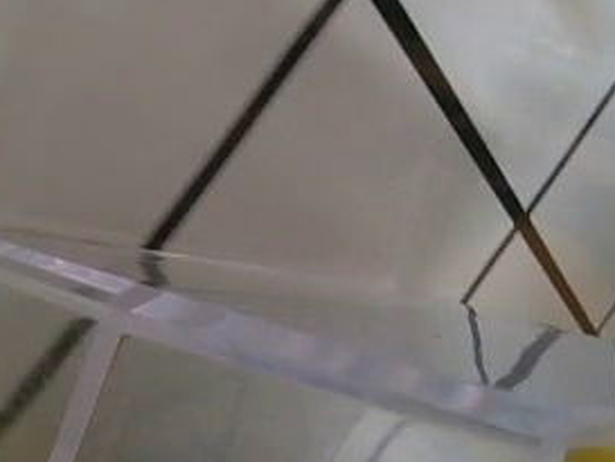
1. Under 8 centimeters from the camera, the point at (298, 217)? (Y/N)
N
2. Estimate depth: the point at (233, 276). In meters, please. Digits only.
0.137
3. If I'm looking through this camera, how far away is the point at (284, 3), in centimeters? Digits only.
11.6
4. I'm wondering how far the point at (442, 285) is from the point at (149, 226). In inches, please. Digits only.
3.6
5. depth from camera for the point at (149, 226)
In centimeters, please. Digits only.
11.9
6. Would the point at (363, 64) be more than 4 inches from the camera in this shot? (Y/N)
Y
